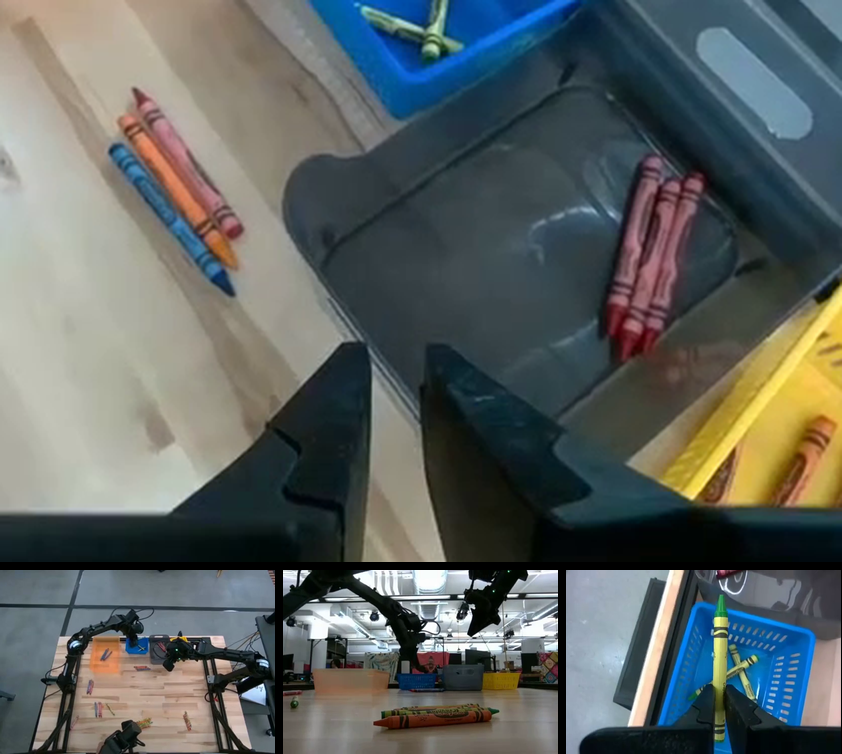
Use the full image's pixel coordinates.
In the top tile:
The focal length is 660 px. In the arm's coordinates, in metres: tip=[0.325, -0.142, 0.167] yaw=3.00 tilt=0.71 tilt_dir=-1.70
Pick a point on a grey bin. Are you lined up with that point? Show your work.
Grey bin: at (513, 194)
Going straight down, the gripper lands at: (374, 457)
Error right in the image: about 0.066 m
Error up in the image: about 0.118 m
Image right, in the arm's axes = (cos(yaw), sin(yaw)) = (cos(3.00), sin(3.00)) = (-0.990, 0.141)
Image up, in the arm's axes = (-sin(yaw), cos(yaw)) = (-0.141, -0.990)
Move = error right * image right + error up * image up = 0.066 * (-0.990, 0.141) + 0.118 * (-0.141, -0.990) = (-0.082, -0.108) m
New position = tip + move = (0.325, -0.142) + (-0.082, -0.108) = (0.243, -0.250) m
Distance to move = sqrt((-0.082)^2 + (-0.108)^2) = 0.136 m
Lined up (within 0.02 m)? 0.136 >= 0.02, so no
